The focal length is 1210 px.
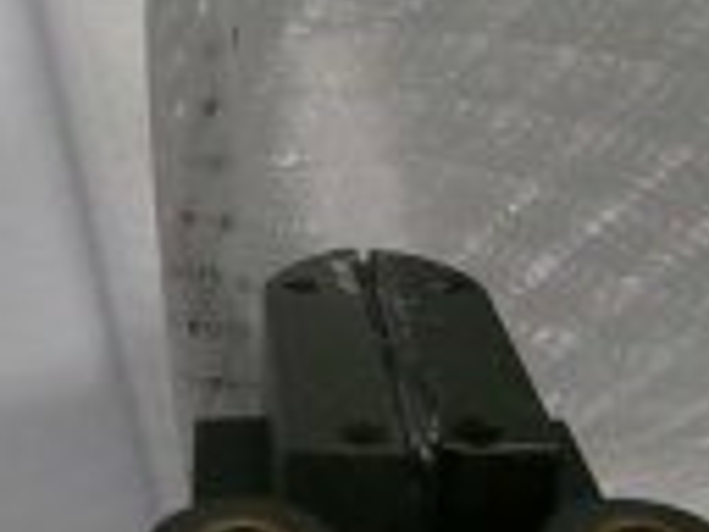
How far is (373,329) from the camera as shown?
0.111 m

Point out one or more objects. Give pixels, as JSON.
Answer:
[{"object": "cloth", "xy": [512, 30]}]

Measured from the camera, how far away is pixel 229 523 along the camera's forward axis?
3.07 inches

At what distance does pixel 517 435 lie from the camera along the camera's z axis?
0.288ft

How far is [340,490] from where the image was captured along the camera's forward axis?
0.279 ft

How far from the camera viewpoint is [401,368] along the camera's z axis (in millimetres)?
99

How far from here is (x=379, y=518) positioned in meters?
0.085

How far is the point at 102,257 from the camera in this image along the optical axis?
0.248 meters

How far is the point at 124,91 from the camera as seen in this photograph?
0.283 meters
